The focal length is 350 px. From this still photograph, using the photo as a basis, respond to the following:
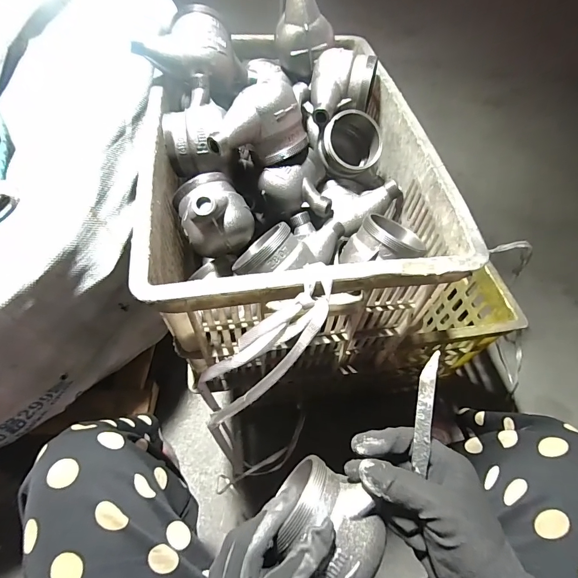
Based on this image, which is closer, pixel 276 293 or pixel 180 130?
pixel 276 293

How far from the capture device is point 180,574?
32.6 centimetres

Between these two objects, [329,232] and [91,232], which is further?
[91,232]

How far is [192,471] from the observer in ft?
2.382

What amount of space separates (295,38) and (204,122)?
0.192 meters

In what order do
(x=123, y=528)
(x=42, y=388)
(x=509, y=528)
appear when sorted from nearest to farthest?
(x=123, y=528), (x=509, y=528), (x=42, y=388)

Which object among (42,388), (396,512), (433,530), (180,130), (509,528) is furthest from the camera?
(42,388)

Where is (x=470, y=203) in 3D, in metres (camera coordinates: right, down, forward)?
(0.678, -0.320, 1.314)

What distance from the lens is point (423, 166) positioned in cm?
40.9

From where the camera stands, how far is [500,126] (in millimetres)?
1562

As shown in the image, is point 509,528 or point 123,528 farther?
point 509,528

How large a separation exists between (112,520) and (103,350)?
0.333 meters

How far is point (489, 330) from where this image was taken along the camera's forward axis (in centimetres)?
59.6

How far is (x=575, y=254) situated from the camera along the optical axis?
1177 mm

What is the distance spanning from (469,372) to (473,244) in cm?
67.4

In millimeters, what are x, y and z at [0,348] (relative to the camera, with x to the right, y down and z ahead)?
(-339, 69, 413)

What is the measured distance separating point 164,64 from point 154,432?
1.802ft

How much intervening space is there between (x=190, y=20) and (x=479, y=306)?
68.2 cm

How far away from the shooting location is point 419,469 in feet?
0.919

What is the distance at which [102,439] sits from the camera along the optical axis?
0.353 m

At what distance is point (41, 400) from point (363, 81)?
2.125 feet

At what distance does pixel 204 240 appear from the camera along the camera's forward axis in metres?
0.399

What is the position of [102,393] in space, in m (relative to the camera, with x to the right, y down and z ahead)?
(-0.354, 0.198, 0.667)
